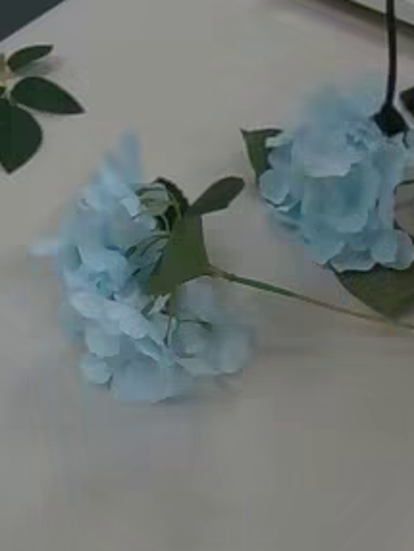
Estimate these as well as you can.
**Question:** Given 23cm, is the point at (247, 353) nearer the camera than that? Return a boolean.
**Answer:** False

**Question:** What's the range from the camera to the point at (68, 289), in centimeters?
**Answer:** That's 44.0cm.

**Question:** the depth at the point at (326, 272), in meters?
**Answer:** The point at (326, 272) sits about 0.560m away.

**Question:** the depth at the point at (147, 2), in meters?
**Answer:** Roughly 0.799m.

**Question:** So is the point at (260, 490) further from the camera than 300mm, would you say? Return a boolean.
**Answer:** True

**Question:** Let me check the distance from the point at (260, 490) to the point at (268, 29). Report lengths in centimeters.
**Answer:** About 52.2cm, straight-line.

